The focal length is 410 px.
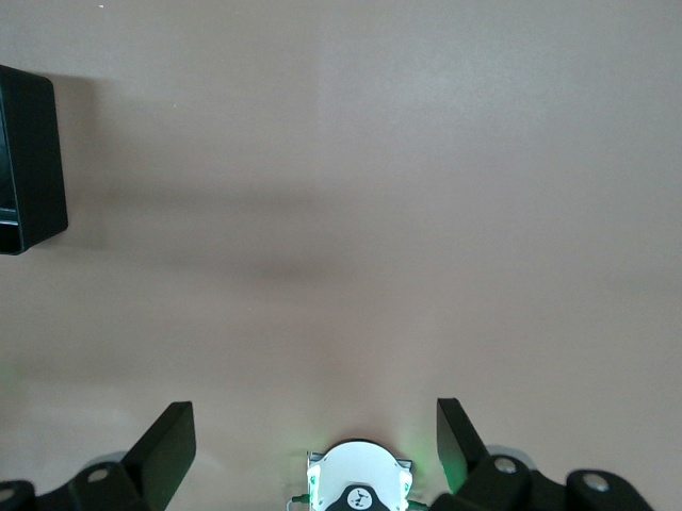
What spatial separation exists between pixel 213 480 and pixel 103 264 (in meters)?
0.454

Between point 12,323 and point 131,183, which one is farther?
point 12,323

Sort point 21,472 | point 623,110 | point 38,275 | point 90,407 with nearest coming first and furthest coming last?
point 623,110 < point 38,275 < point 90,407 < point 21,472

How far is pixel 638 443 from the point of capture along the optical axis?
0.695 m

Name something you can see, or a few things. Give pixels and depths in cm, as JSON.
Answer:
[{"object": "table", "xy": [317, 425], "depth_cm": 72.6}]

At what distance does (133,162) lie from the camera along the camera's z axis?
1.986ft

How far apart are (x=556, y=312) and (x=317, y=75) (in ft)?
1.637

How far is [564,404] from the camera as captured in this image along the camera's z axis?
680 mm

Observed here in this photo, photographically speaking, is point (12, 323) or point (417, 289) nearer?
point (417, 289)

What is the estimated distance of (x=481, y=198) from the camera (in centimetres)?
58.9

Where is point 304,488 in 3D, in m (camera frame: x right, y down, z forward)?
(-0.074, 0.436, 0.773)

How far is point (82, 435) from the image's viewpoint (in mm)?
768

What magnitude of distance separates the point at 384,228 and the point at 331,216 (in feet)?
0.259

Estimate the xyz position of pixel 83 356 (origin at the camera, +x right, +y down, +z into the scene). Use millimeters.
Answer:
(-454, 173, 714)

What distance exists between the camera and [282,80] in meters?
0.559

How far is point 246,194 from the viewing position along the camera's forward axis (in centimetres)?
60.9

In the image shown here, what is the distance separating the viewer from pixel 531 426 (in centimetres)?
69.7

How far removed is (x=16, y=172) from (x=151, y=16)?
10.60 inches
